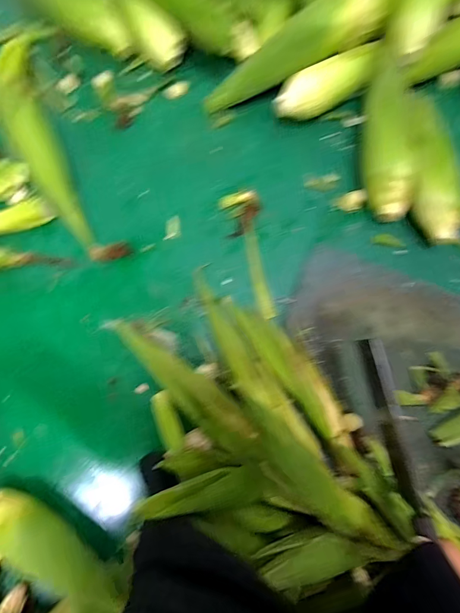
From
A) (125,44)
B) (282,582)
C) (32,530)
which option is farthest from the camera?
(125,44)

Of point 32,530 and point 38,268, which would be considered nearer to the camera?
point 32,530

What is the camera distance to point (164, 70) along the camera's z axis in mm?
591

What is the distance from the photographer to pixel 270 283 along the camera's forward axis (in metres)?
0.554

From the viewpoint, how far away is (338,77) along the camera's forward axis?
0.533 meters

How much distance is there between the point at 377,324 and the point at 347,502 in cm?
25.2

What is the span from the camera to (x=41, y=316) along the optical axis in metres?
0.538

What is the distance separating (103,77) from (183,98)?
0.150 metres

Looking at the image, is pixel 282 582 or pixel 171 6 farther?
pixel 171 6

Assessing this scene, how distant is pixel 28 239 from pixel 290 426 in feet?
1.599

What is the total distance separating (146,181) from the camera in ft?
1.901

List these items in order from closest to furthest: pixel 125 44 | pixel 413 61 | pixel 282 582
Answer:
pixel 282 582
pixel 413 61
pixel 125 44

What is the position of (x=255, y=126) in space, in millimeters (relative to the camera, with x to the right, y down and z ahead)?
(42, -300, 573)

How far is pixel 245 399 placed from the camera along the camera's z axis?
0.446 meters

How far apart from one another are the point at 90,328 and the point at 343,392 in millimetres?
396

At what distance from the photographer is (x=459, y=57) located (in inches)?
23.23

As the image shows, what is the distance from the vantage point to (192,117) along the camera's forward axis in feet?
1.941

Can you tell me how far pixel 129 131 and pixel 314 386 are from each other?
514mm

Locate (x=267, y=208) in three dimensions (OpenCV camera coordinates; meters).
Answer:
(0.062, -0.162, 0.571)

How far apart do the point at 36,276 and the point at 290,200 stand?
42.5 cm

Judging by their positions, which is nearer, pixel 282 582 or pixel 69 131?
pixel 282 582

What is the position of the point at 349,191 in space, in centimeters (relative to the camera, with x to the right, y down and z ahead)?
(19.4, -18.7, 56.0)

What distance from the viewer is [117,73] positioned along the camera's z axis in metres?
0.609
